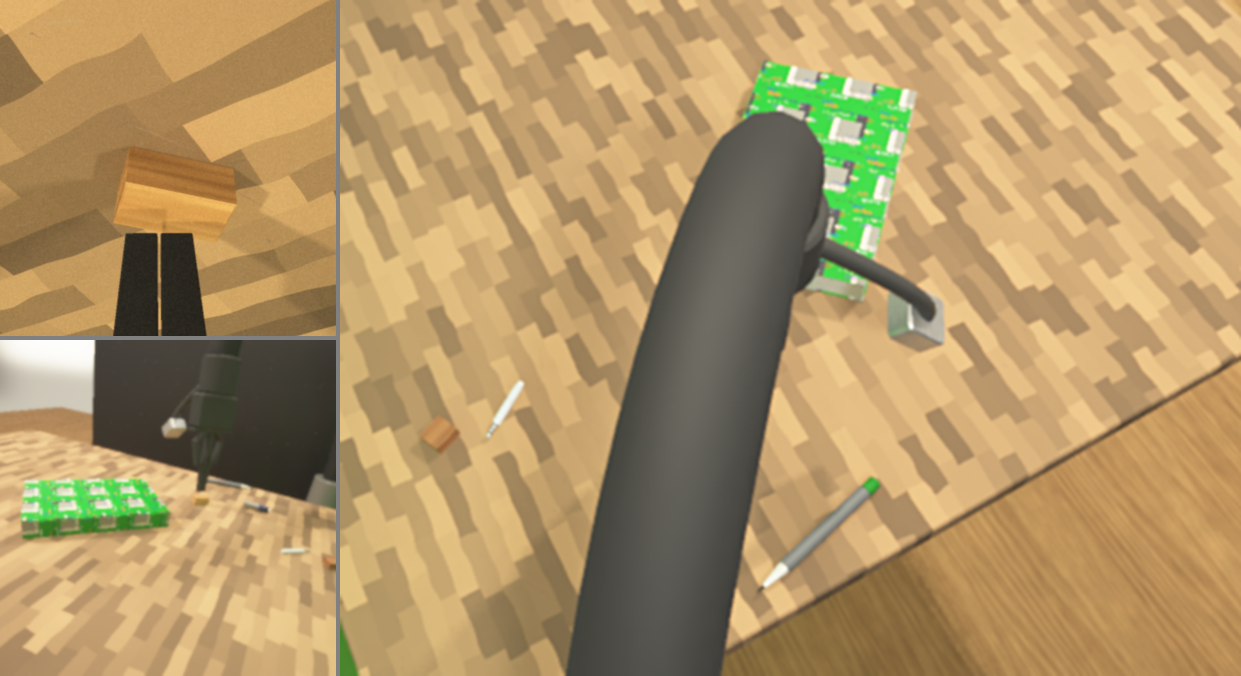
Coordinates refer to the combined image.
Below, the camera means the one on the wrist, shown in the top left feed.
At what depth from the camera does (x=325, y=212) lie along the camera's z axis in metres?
0.169

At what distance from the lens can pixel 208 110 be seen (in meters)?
0.142

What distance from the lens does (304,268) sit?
19.1 centimetres

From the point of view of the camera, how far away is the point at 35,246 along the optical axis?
18.5 cm

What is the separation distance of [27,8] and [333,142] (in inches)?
3.57

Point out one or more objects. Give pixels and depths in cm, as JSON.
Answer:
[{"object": "block", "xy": [175, 195], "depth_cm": 14.3}]

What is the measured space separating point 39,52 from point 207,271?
104 millimetres

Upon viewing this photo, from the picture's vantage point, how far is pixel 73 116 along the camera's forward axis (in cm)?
14.5

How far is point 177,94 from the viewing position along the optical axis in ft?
0.455

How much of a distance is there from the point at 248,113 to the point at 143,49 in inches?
1.36

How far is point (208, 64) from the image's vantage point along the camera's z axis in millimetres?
132

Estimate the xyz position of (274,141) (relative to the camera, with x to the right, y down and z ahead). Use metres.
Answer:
(0.031, -0.008, 0.149)

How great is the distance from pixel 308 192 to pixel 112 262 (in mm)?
76

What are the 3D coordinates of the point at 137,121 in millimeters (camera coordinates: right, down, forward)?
(-9, -13, 145)

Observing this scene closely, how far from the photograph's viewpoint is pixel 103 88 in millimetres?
138
